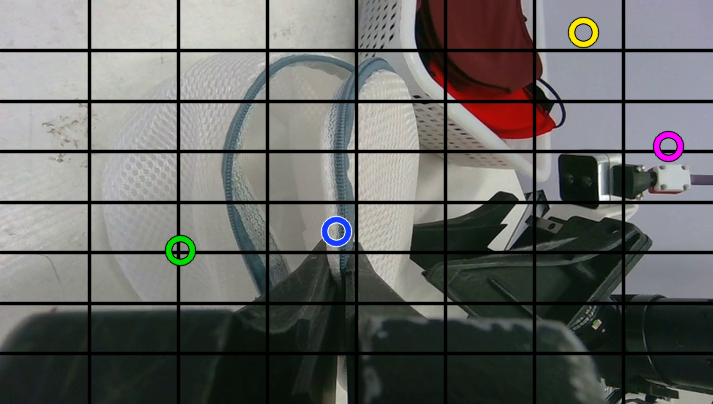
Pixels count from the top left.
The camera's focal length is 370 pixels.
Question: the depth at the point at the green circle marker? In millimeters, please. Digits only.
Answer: 174

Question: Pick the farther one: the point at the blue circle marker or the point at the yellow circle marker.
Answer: point at the yellow circle marker

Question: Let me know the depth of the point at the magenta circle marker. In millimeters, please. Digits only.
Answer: 519

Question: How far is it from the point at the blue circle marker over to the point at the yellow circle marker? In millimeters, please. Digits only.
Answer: 573

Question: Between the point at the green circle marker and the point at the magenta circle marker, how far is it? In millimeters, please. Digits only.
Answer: 647

